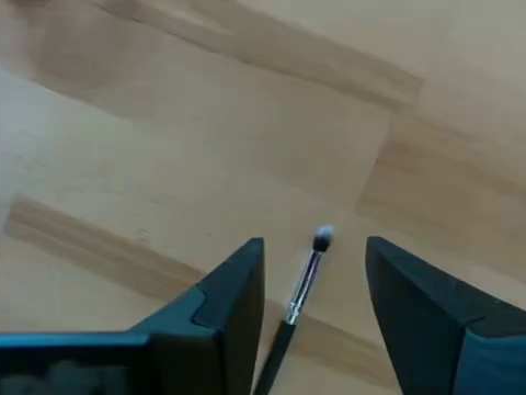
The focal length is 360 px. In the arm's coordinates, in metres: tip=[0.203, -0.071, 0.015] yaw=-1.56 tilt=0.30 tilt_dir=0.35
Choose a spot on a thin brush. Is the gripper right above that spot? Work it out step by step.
Thin brush: pixel (305, 282)
Going straight down, the gripper lands at: (323, 234)
Error right in the image ≈ -0.007 m
Error up in the image ≈ -0.020 m
Image right, in the arm's axes = (cos(yaw), sin(yaw)) = (cos(-1.56), sin(-1.56)) = (0.011, -1.000)
Image up, in the arm's axes = (-sin(yaw), cos(yaw)) = (1.000, 0.011)
Move = error right × image right + error up × image up = -0.007 × (0.011, -1.000) + (-0.020) × (1.000, 0.011) = (-0.020, 0.007) m
Target = tip + move = (0.203, -0.071) + (-0.020, 0.007) = (0.183, -0.064) m
Distance to move = √((-0.020)² + 0.007²) = 0.021 m
Lined up (within 0.02 m)? 0.021 ≥ 0.02, so no
